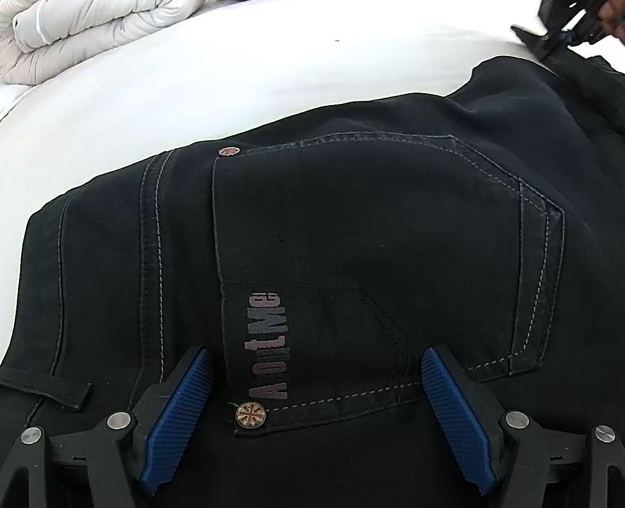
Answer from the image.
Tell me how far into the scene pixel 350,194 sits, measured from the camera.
It's roughly 4.6 inches from the lens.
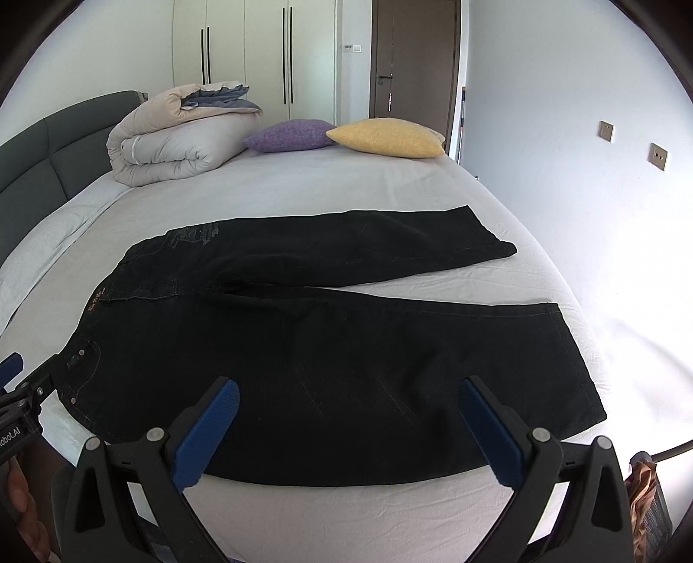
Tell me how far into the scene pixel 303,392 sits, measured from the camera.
It's roughly 9.2 inches from the lens.
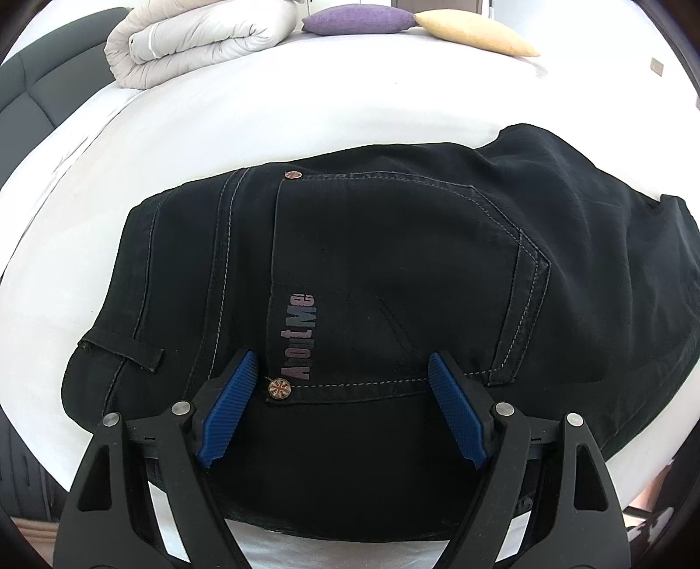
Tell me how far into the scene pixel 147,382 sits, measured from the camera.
It's roughly 4.1 inches from the lens.
